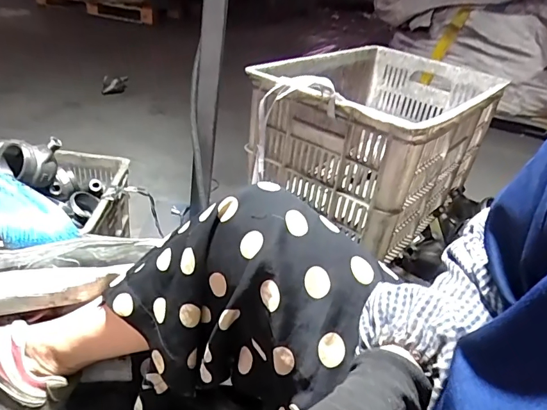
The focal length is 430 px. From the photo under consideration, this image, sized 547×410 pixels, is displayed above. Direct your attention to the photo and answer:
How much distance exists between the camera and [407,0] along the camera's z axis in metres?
2.491

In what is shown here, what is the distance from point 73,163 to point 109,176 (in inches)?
3.52

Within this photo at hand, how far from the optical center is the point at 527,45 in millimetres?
2159

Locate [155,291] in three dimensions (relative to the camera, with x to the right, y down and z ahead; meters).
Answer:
(-0.128, 0.094, 0.467)

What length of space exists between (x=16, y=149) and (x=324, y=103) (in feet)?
1.973

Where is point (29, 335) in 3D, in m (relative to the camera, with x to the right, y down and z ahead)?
(-0.305, 0.163, 0.536)

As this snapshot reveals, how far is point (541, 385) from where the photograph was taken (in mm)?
202

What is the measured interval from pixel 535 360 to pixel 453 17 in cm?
245.6

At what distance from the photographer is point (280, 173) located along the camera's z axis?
2.508ft

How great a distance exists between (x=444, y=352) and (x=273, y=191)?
219 mm

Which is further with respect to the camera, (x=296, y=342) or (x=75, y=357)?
(x=75, y=357)

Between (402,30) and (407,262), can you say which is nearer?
(407,262)

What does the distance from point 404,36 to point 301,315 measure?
261.1 centimetres

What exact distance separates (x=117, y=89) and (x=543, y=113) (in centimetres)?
230.1

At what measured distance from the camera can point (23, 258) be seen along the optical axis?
59.6cm

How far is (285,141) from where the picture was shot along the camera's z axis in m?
0.724

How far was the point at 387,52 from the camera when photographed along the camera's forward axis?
1024 mm

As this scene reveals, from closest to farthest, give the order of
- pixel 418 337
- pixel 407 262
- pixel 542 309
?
pixel 542 309 < pixel 418 337 < pixel 407 262

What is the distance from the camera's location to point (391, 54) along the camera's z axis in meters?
1.021

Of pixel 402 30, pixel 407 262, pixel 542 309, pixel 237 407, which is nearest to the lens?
pixel 542 309

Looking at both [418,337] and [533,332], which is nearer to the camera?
[533,332]

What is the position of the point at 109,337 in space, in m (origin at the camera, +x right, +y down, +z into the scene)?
(-0.195, 0.158, 0.510)

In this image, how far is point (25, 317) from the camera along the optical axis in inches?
21.86
